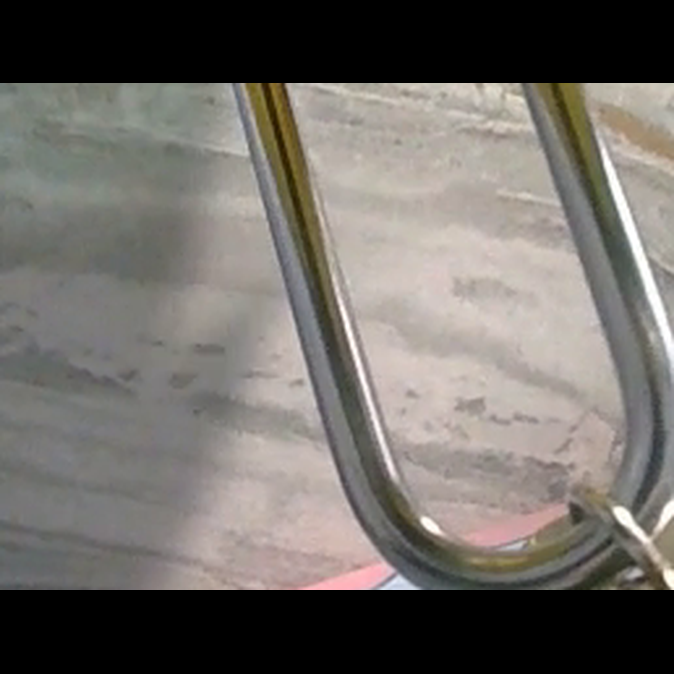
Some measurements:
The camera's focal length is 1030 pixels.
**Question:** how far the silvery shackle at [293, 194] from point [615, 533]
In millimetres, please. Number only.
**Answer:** 31

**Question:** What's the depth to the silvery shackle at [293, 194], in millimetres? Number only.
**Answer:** 71

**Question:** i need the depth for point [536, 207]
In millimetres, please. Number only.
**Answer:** 109

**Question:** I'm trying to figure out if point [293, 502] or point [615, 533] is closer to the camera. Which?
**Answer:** point [615, 533]

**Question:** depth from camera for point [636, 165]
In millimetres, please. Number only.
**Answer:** 110

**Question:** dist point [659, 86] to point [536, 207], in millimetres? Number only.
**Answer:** 19

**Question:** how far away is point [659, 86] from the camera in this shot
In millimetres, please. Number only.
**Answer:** 110

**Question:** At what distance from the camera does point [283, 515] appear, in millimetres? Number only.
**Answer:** 106

